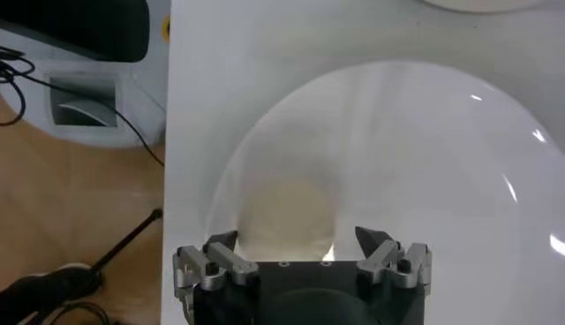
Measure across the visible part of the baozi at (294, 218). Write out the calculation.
Physical size ~ 7.9 cm
Opposite edges: (241, 218), (335, 218)
Size in the image = 335 - 241 = 94 px
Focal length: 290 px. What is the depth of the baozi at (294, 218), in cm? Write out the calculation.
Distance from the camera = focal length * physical size / size in the image = 290 * 7.9 / 94 = 24.4 cm
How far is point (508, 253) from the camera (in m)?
0.253
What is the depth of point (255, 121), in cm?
25.3
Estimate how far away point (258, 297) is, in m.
0.140
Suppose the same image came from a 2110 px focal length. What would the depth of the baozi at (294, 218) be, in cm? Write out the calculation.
Distance from the camera = focal length * physical size / size in the image = 2110 * 7.9 / 94 = 177.3 cm
